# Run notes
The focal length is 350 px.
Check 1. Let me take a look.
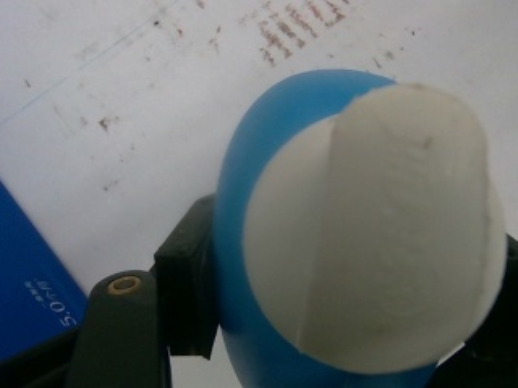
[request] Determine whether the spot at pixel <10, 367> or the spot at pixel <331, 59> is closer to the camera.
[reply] The spot at pixel <10, 367>.
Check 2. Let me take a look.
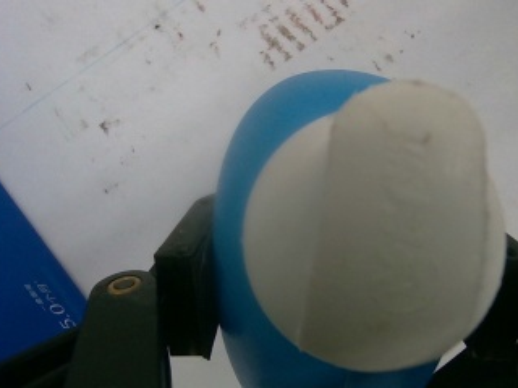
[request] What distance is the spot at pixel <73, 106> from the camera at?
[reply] Approximately 9.6 inches.
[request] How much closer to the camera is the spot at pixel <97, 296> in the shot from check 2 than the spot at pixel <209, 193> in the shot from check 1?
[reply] 6.5 inches.
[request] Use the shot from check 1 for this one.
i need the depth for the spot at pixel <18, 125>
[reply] Approximately 9.7 inches.
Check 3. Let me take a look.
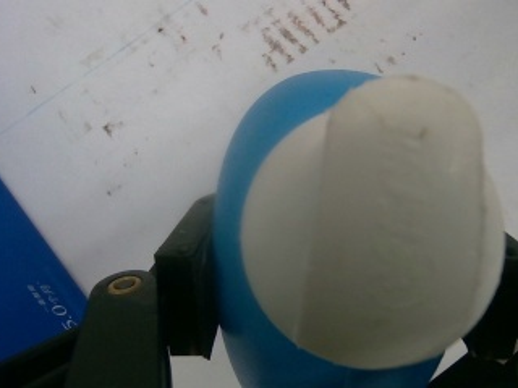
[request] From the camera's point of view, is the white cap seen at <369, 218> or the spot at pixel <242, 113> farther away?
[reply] The spot at pixel <242, 113>.
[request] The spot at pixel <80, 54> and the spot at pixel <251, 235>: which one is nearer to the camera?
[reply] The spot at pixel <251, 235>.
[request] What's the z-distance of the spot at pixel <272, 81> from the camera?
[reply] Approximately 9.3 inches.
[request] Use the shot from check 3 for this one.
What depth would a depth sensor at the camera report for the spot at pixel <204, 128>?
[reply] Approximately 9.4 inches.
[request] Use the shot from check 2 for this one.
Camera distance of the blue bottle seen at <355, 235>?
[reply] Approximately 2.3 inches.
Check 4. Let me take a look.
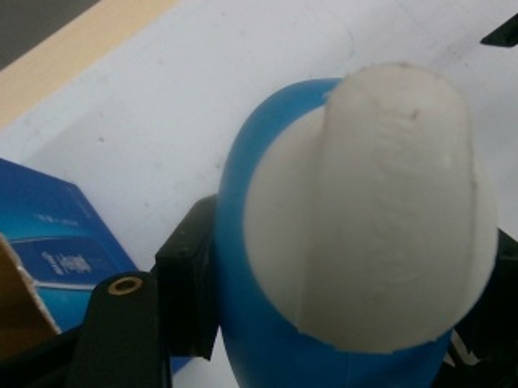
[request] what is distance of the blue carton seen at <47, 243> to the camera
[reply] Approximately 11.8 inches.
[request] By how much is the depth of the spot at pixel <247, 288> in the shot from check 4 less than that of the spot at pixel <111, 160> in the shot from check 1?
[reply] 6.6 inches.
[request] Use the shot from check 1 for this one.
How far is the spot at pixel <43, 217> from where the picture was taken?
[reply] Approximately 9.5 inches.
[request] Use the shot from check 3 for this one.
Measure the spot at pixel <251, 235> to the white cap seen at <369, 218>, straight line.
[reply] Approximately 0.9 inches.
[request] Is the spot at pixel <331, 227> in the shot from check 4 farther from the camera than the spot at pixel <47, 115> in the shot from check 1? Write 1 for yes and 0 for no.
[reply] 0
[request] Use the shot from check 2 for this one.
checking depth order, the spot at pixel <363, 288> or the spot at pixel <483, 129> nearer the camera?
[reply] The spot at pixel <363, 288>.
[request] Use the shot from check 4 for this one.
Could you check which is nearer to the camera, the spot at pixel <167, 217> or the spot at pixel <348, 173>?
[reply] The spot at pixel <348, 173>.
